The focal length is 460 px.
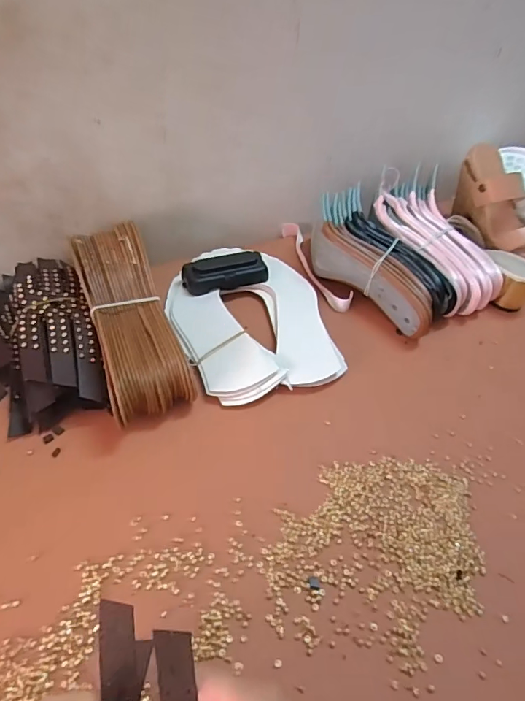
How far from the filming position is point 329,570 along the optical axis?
372 mm

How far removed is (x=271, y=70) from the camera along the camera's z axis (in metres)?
0.546

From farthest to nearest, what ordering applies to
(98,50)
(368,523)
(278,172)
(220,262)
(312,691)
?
(278,172) > (220,262) > (98,50) > (368,523) > (312,691)

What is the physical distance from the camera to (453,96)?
688 millimetres

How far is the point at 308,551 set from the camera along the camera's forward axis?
381mm

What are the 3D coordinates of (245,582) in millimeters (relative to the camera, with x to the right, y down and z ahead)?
(-13, 181, 362)

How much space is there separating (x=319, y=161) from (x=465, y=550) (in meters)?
0.523

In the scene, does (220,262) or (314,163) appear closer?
(220,262)

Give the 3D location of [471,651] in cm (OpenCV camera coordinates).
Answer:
(15.3, 22.0, 33.9)

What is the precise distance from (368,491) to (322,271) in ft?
0.992

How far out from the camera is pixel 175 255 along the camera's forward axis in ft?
2.120

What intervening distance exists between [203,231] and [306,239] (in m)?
0.154

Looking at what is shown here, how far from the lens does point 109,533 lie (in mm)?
381

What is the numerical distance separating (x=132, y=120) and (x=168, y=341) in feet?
0.819

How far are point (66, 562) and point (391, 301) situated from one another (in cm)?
43.3

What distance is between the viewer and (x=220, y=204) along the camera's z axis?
636mm

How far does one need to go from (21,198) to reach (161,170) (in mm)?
160

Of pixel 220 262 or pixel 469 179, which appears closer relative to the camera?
pixel 220 262

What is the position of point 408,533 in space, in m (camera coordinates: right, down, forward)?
(0.125, 0.156, 0.396)

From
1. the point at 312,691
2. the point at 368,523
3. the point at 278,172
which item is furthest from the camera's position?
the point at 278,172

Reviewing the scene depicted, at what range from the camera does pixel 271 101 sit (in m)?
0.572

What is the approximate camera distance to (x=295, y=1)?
0.507 metres

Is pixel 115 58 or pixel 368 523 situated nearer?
pixel 368 523
